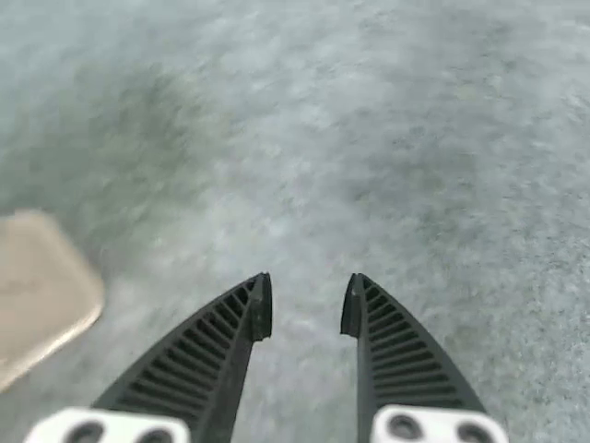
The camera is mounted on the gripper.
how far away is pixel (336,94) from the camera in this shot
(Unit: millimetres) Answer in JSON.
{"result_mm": 232}

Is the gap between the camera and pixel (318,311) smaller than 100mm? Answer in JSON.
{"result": false}

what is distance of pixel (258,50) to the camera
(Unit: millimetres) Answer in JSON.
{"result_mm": 234}

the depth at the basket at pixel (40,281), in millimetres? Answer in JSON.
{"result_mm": 231}

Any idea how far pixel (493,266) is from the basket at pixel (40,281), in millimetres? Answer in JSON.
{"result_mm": 247}

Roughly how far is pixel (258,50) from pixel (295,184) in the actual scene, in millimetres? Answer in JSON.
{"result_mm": 78}

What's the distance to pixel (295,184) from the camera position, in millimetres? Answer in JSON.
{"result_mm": 230}

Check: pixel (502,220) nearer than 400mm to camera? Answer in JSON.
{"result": true}

